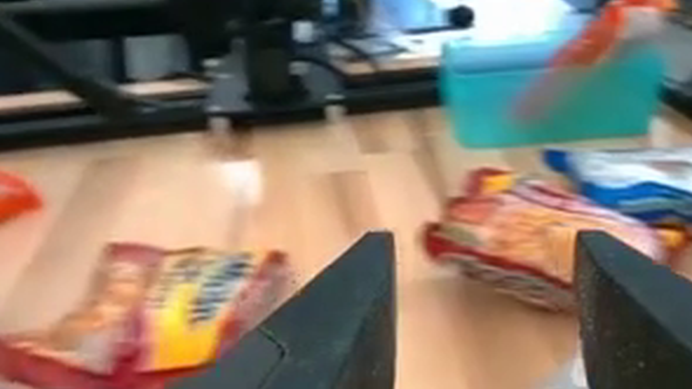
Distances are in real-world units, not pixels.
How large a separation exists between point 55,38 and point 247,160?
0.555 meters

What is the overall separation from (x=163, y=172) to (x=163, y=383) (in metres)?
0.313

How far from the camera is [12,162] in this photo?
691 mm

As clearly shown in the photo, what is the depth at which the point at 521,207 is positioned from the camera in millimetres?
414

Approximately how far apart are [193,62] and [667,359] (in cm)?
107.4

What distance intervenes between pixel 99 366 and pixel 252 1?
1.340 feet

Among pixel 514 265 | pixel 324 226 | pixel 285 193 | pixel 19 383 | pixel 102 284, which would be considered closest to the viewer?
pixel 19 383

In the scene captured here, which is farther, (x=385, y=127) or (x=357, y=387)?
(x=385, y=127)

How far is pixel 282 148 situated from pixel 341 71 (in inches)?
5.31

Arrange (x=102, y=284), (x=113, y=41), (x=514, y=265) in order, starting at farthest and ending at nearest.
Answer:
(x=113, y=41) > (x=102, y=284) > (x=514, y=265)

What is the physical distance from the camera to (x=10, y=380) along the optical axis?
0.361 meters

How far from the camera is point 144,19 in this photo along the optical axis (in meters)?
1.078

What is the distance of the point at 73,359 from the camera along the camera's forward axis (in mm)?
367

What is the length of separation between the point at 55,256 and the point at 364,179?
0.732 feet

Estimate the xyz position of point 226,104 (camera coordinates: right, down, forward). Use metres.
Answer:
(-0.108, -0.085, 0.715)

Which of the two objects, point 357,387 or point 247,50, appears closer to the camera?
point 357,387

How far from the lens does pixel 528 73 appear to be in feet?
1.993

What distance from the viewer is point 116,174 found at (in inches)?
25.31

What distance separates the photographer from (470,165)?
0.603 meters

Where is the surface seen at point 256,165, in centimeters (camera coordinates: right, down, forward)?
(-7.1, -2.5, 63.9)

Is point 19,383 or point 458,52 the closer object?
point 19,383

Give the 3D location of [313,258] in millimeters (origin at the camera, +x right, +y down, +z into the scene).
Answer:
(-19, 40, 490)

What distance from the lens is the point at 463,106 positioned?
62.4 centimetres
